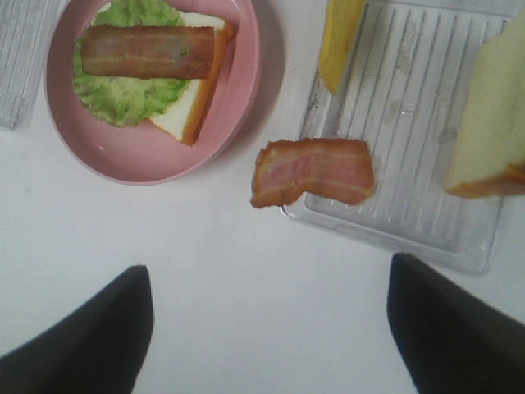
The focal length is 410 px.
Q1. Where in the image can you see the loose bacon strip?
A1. (312, 171)

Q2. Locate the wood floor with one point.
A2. Not found

